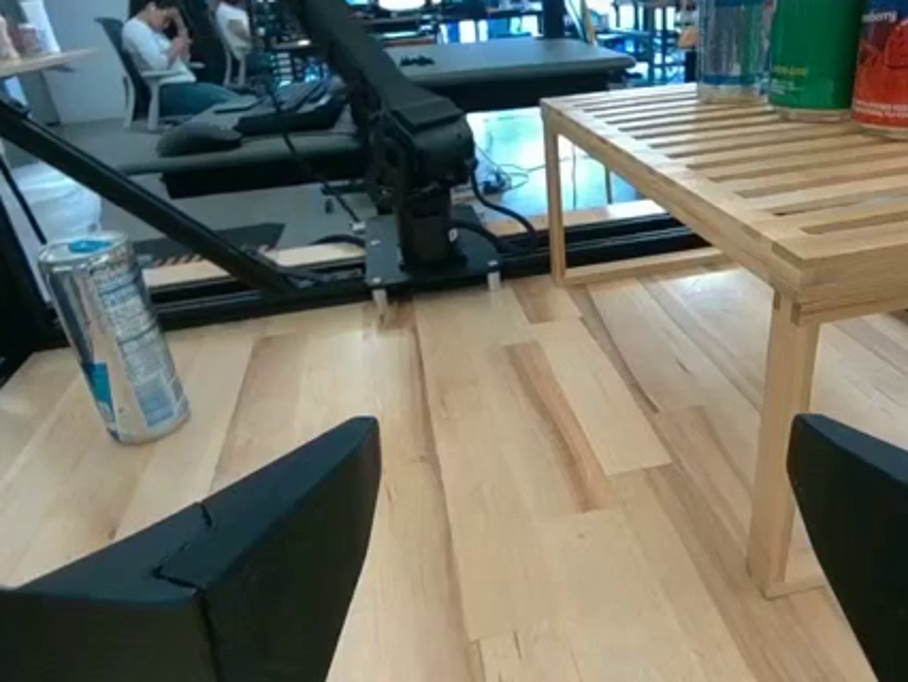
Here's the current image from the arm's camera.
What's the camera's distance to the silver can located at (90, 267)?
A. 9 inches
B. 16 inches
B.

